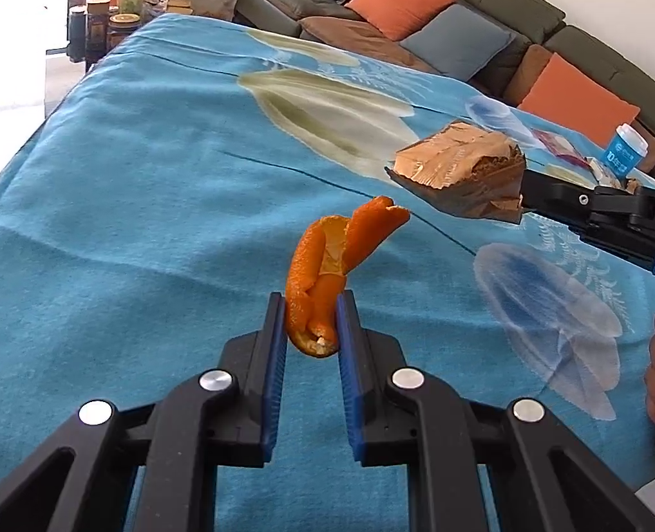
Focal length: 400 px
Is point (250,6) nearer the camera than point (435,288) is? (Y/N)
N
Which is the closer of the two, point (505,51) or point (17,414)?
point (17,414)
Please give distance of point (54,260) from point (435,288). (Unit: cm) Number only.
18.4
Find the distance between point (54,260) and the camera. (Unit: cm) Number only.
13.9
